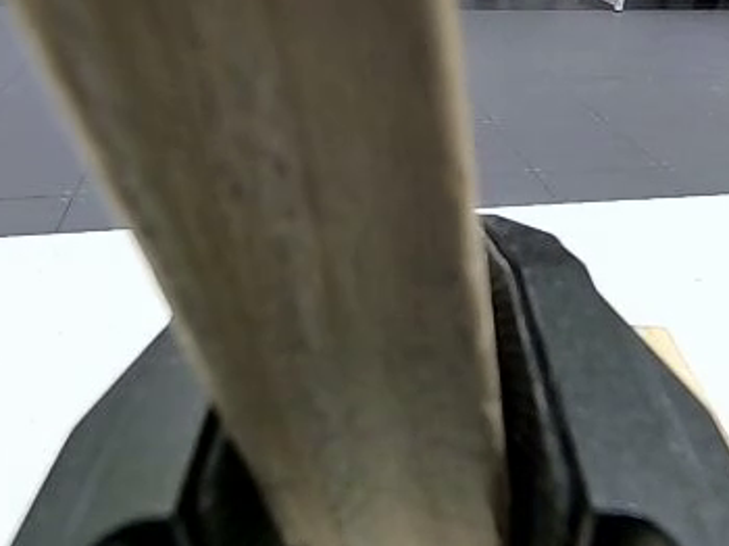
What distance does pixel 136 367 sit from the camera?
6.3 centimetres

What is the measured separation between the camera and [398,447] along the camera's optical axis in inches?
2.24

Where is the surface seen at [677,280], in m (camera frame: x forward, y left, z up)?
(0.346, -0.179, -0.004)

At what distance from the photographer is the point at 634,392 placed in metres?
0.052

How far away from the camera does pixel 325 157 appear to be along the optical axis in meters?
0.046

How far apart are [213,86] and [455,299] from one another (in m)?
0.024

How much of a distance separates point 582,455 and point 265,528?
0.033 meters

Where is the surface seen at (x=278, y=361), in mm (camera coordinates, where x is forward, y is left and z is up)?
(53, 7, -7)

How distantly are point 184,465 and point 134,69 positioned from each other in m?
0.032

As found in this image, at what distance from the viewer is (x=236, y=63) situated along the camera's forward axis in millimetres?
43

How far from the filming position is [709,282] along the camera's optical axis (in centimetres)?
34.6

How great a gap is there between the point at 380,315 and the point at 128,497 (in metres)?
0.025

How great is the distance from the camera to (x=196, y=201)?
48 millimetres

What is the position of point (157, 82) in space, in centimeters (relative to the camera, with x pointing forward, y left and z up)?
(4.5, 1.4, 1.3)

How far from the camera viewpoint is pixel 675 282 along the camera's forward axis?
34.6 cm

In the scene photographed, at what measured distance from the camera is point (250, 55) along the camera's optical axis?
0.141ft
